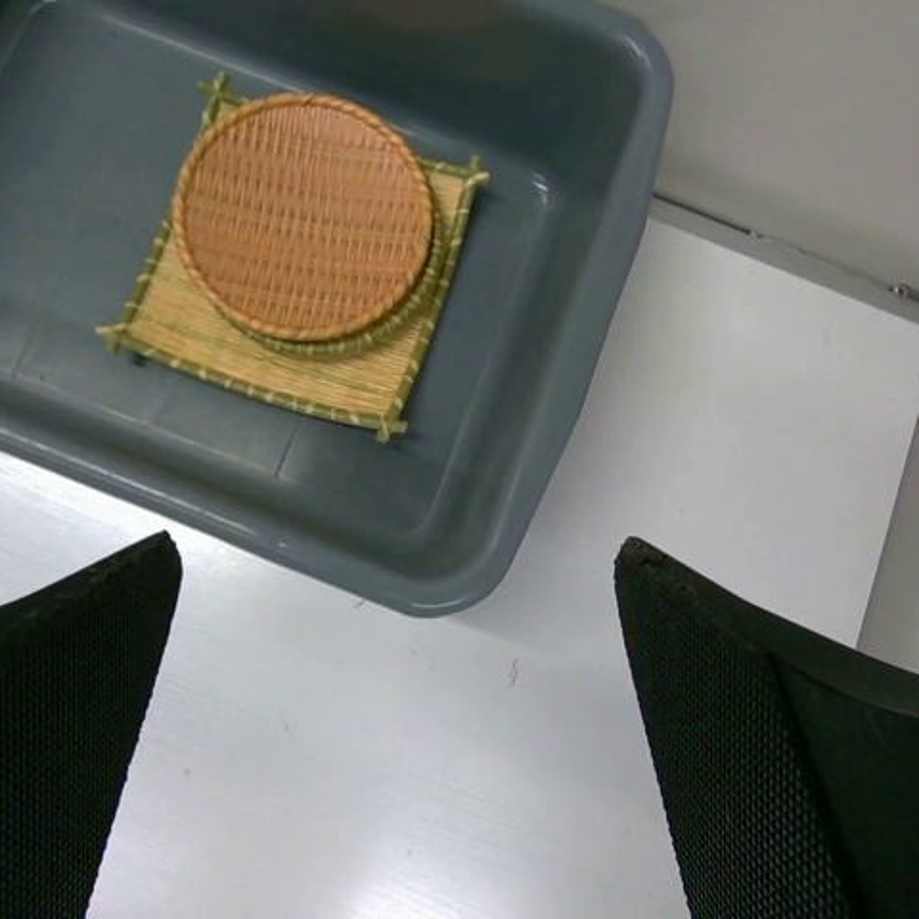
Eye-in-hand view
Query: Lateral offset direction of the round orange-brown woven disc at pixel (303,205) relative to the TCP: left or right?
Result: Pretty sure it's left.
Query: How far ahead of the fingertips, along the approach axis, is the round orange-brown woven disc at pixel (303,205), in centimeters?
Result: I'd say 39.6 centimeters.
